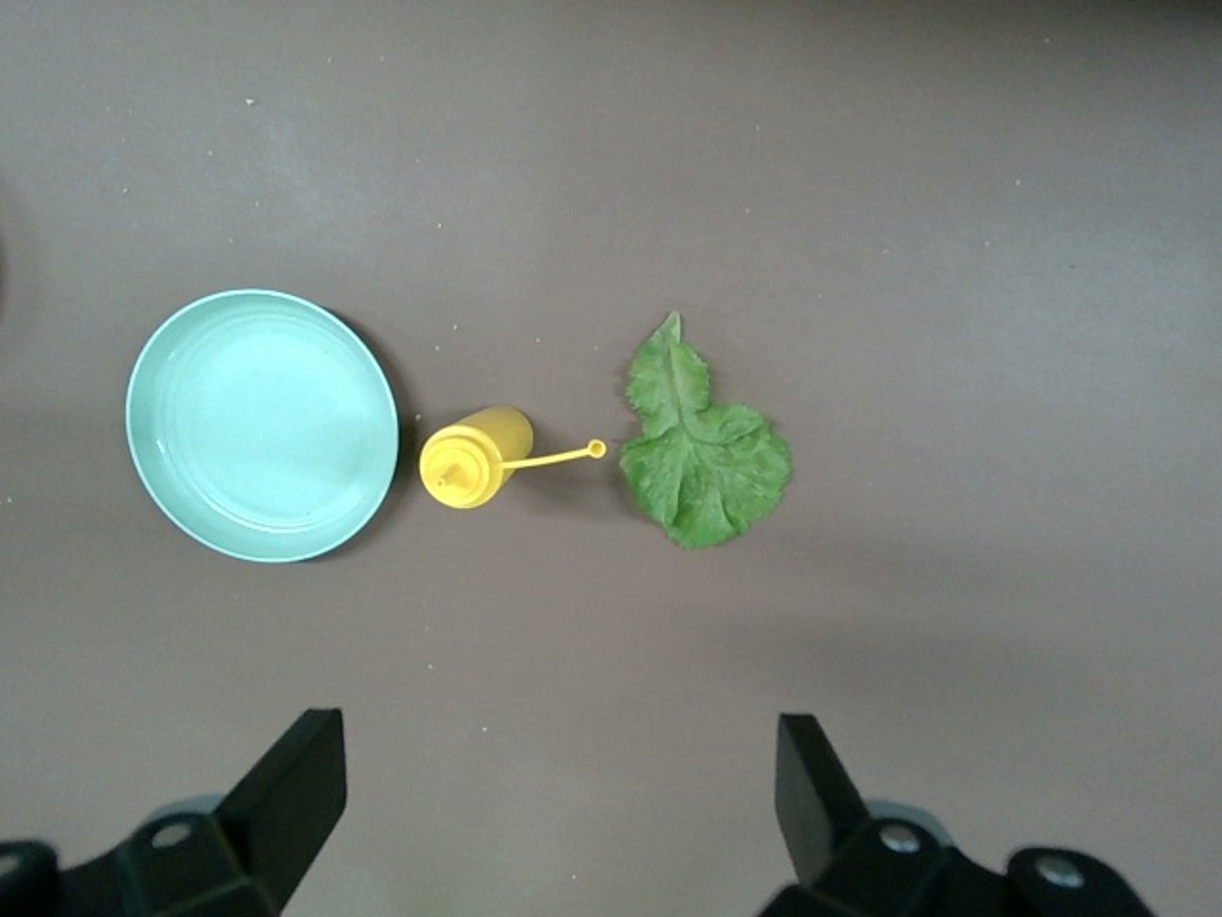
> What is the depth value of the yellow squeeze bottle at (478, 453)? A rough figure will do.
40 cm
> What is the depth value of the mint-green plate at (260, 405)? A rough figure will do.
55 cm
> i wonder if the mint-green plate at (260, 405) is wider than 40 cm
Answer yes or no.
No
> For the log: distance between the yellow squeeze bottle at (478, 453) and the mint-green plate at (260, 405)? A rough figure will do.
24 cm
